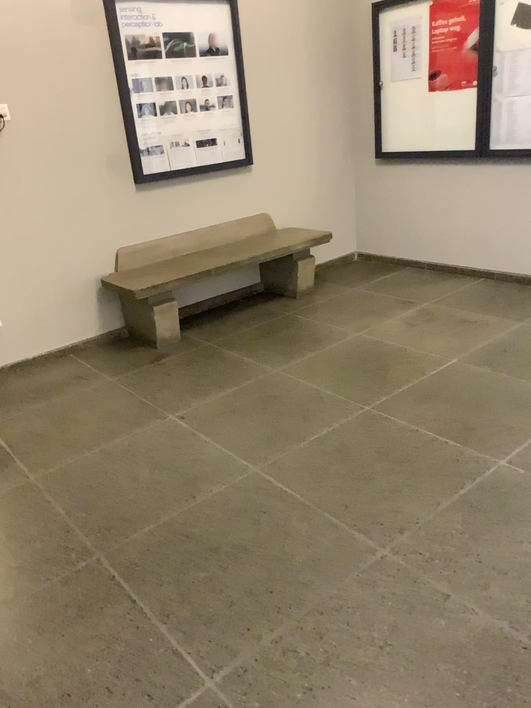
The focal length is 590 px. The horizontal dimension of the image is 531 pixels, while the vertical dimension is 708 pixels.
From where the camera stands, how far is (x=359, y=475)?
2.29 m

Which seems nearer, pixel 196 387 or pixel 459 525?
pixel 459 525

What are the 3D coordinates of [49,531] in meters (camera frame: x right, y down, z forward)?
(-0.79, 0.68, 2.15)

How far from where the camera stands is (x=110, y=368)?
3564mm

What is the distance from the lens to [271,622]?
1.67m

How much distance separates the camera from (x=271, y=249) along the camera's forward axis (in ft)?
13.6

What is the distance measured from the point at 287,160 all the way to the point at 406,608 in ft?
12.3

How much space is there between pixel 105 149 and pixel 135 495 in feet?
7.79

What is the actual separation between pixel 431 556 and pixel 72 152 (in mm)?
3059

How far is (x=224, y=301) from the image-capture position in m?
4.45

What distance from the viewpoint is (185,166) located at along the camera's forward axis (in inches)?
161

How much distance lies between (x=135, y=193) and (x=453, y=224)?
2395mm

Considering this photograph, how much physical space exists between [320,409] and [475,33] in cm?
288

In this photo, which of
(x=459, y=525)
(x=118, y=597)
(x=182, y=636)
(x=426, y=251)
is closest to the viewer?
(x=182, y=636)

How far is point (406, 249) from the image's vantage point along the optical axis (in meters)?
4.95

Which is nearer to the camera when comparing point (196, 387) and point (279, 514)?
point (279, 514)

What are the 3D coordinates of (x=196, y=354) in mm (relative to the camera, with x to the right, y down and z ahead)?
(-420, 48, 3629)

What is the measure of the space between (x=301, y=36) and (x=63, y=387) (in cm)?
318

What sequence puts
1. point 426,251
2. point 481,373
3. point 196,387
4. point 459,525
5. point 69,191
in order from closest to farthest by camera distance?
1. point 459,525
2. point 481,373
3. point 196,387
4. point 69,191
5. point 426,251

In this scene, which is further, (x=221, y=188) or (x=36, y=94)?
(x=221, y=188)

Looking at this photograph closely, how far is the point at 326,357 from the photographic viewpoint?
338 centimetres

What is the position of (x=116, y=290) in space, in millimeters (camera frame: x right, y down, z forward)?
(-968, -365, 3836)

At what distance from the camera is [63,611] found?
1786mm
